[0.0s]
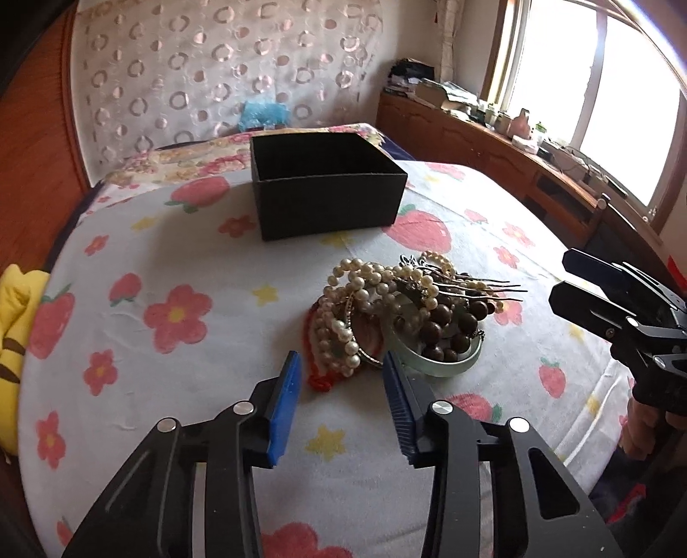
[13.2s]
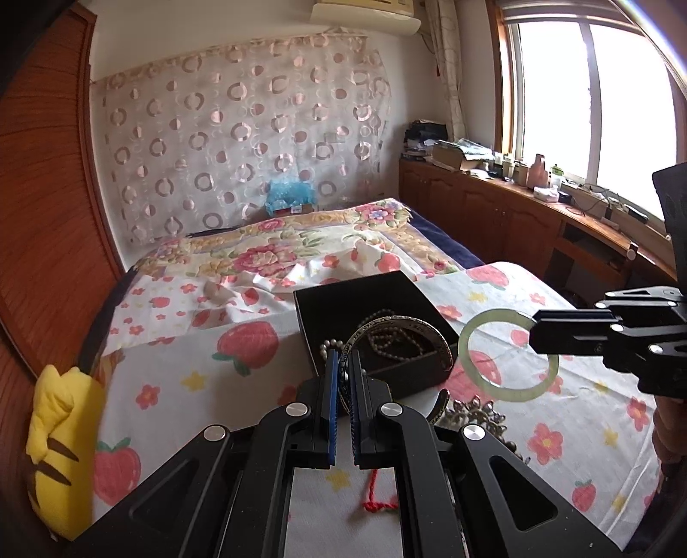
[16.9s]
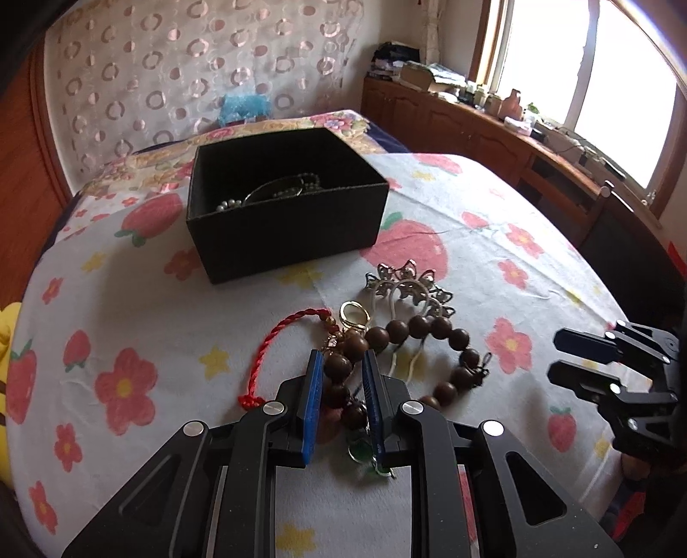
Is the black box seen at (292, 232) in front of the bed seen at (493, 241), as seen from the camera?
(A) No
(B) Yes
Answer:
B
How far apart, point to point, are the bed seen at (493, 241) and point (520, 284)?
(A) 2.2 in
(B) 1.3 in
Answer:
A
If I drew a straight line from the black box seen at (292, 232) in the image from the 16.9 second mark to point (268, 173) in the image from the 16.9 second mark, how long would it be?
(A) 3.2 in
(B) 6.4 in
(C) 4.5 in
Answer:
C
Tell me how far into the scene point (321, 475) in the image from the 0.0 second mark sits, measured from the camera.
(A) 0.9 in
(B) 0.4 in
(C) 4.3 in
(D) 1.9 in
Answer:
C
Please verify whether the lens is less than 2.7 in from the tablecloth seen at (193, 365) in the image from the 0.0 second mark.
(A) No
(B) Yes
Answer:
A
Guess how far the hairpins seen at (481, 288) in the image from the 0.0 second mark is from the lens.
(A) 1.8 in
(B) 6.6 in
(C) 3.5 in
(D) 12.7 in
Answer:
B
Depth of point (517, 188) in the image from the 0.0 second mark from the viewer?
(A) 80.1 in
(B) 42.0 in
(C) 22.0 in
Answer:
B
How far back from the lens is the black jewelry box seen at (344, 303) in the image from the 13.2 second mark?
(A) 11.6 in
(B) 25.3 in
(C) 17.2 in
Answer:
A
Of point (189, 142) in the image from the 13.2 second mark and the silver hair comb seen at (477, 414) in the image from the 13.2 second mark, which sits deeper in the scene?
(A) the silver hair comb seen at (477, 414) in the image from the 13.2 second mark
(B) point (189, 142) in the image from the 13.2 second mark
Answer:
B
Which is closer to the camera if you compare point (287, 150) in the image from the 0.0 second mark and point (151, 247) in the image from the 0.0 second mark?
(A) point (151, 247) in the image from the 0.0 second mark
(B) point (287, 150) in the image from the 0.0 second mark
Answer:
A
